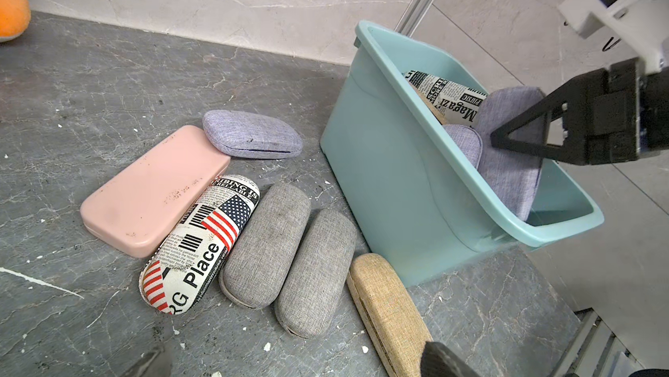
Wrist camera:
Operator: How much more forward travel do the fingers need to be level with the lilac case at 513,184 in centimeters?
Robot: 18.2
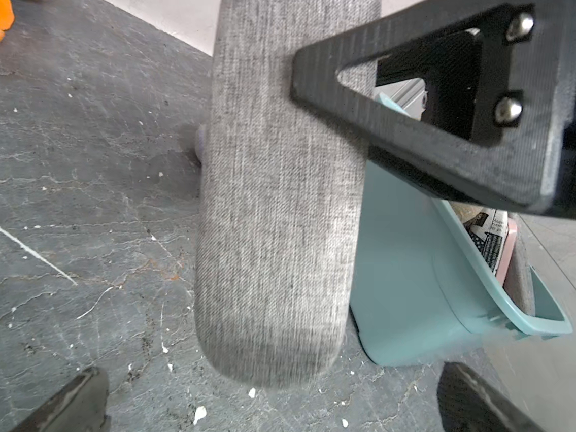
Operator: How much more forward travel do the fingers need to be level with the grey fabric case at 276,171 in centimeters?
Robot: 4.7
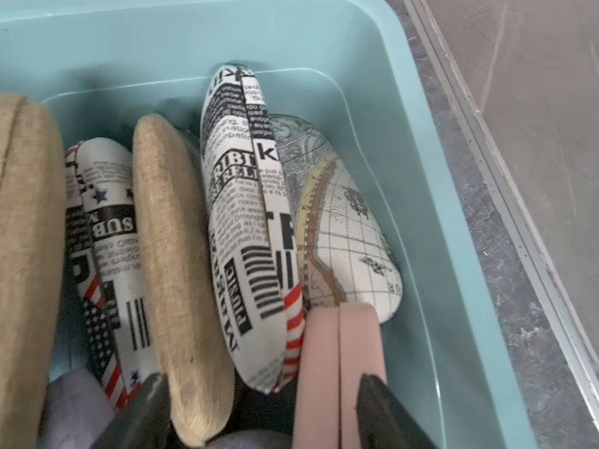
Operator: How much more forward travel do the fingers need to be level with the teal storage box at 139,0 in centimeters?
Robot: 12.4
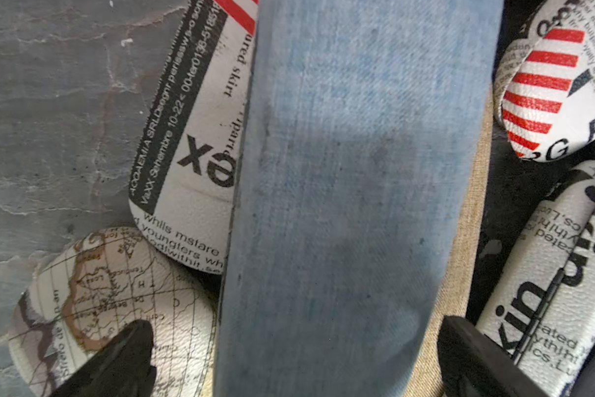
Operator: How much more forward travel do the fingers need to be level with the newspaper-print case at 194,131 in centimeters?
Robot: 3.9
